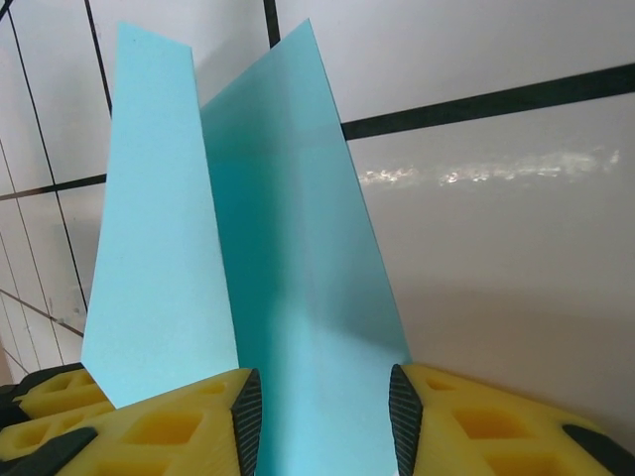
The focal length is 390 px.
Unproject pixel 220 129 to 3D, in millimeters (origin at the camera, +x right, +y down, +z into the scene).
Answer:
(-29, -34, 117)

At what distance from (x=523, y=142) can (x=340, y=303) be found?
0.057 m

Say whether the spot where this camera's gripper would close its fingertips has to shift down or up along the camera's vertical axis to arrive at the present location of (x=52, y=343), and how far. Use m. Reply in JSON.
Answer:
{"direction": "down", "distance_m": 0.053}

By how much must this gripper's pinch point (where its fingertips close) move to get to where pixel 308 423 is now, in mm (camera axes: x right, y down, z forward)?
(-5, 22, 29)

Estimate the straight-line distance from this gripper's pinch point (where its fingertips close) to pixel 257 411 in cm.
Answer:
1.9

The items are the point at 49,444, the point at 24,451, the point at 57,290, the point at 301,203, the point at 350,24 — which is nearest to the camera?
the point at 49,444

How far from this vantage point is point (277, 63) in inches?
3.81

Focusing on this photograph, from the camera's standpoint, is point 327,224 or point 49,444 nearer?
point 49,444

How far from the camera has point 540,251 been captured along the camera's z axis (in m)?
0.068

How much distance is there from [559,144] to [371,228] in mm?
40

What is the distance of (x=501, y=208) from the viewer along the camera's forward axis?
0.071 metres

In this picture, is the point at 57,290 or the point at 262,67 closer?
the point at 262,67

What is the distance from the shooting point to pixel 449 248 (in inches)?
3.10

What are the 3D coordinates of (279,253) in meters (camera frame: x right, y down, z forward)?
(-0.011, 0.003, 0.113)

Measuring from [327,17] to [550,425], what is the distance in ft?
0.291

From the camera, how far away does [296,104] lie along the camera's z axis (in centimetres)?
9.6

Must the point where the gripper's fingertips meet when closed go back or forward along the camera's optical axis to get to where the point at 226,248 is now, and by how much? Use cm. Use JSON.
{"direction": "forward", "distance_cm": 3.7}

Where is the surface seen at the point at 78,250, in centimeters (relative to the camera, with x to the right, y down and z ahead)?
(-14.1, 0.5, 23.0)

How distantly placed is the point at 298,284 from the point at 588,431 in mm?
72

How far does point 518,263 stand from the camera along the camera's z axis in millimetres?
71

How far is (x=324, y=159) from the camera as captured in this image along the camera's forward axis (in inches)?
3.71

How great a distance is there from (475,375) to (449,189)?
39mm

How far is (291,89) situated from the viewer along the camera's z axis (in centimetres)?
9.6

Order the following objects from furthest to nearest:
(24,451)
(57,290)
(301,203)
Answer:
(57,290) > (24,451) > (301,203)

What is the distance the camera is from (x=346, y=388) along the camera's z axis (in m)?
0.108

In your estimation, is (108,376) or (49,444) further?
(108,376)

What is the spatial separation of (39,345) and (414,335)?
16.46 inches
